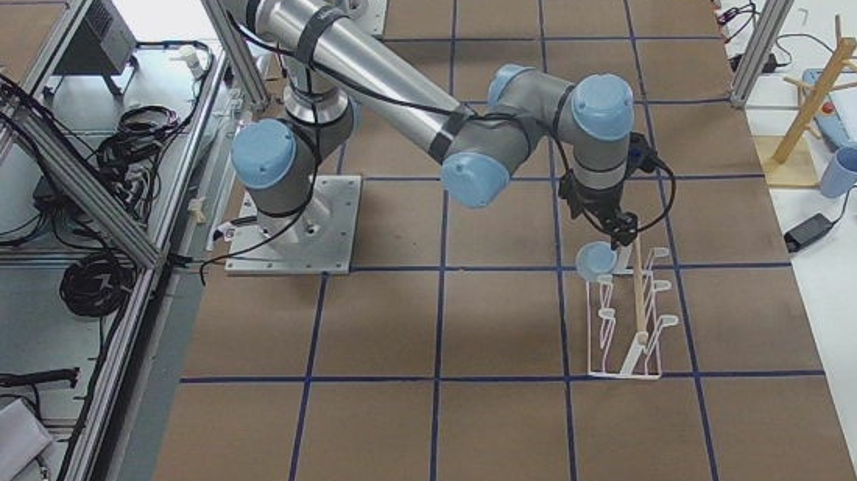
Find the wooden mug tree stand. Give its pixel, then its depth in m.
(793, 157), 1.399 m
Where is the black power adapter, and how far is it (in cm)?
(806, 232), 128.5 cm
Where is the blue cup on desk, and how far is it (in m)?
(848, 165), 1.298 m
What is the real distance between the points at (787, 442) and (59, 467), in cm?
186.6
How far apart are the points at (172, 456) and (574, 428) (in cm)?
69.9
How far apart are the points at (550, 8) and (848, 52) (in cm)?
78.5
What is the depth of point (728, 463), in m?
0.98
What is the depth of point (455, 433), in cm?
101.1
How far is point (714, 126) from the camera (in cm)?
137.2
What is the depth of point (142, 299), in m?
1.91
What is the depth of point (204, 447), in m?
1.00
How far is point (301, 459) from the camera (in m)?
0.99
